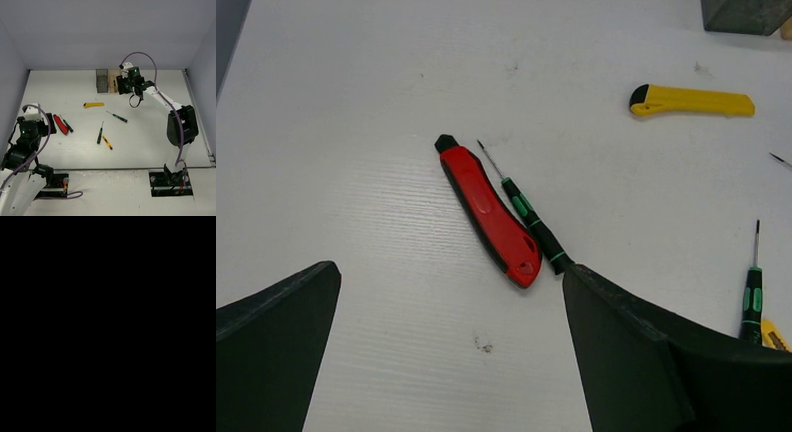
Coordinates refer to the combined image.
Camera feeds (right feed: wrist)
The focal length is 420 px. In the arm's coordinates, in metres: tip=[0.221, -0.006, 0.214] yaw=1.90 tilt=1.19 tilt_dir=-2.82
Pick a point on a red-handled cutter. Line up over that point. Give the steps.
Red-handled cutter: at (489, 214)
Going straight down, the gripper lands at: (452, 319)
Offset right in the image ≈ 0.029 m
Offset up in the image ≈ 0.083 m
Image right, in the arm's axes = (cos(yaw), sin(yaw)) = (cos(1.90), sin(1.90)) = (-0.323, 0.946)
Image up, in the arm's axes = (-sin(yaw), cos(yaw)) = (-0.946, -0.323)
Move = offset right * image right + offset up * image up = 0.029 * (-0.323, 0.946) + 0.083 * (-0.946, -0.323) = (-0.088, 0.001) m
New position = tip + move = (0.221, -0.006) + (-0.088, 0.001) = (0.133, -0.005) m
Length of the move = sqrt((-0.088)^2 + 0.001^2) = 0.088 m
Lined up already (within 0.02 m)? 0.088 >= 0.02, so no
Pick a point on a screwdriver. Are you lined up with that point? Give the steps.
Screwdriver: at (528, 212)
Going straight down, the gripper lands at: (452, 319)
Offset right in the image ≈ 0.064 m
Offset up in the image ≈ 0.088 m
Image right, in the arm's axes = (cos(yaw), sin(yaw)) = (cos(1.90), sin(1.90)) = (-0.323, 0.946)
Image up, in the arm's axes = (-sin(yaw), cos(yaw)) = (-0.946, -0.323)
Move = offset right * image right + offset up * image up = 0.064 * (-0.323, 0.946) + 0.088 * (-0.946, -0.323) = (-0.104, 0.032) m
New position = tip + move = (0.221, -0.006) + (-0.104, 0.032) = (0.117, 0.026) m
Length of the move = sqrt((-0.104)^2 + 0.032^2) = 0.109 m
Lined up (within 0.02 m)? 0.109 >= 0.02, so no
